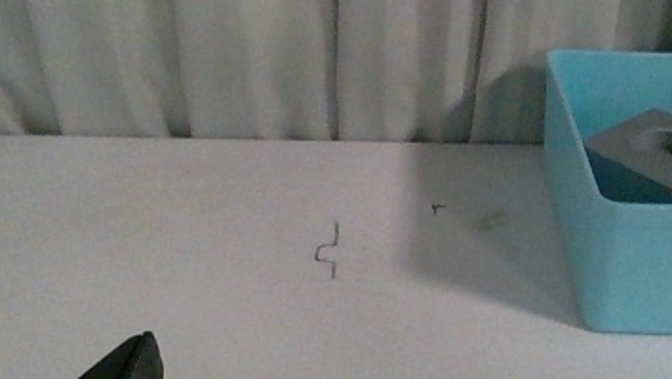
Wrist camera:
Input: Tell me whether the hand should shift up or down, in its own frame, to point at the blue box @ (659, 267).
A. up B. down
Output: B
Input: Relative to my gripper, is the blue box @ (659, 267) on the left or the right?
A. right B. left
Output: A
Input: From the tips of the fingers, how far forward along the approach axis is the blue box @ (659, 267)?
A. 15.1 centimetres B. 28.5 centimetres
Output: B
